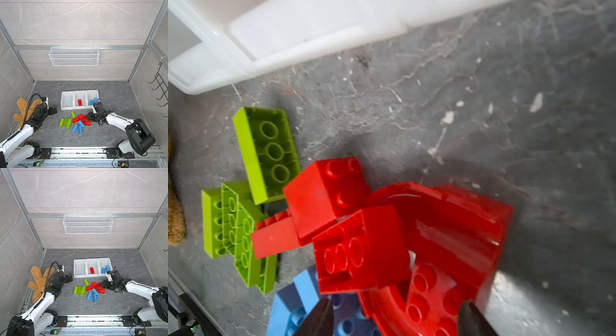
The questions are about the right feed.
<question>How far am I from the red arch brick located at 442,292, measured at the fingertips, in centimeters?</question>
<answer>2.0 cm</answer>
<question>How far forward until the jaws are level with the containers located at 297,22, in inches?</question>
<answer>2.6 in</answer>
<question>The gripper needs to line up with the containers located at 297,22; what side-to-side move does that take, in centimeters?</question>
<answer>left: 4.9 cm</answer>
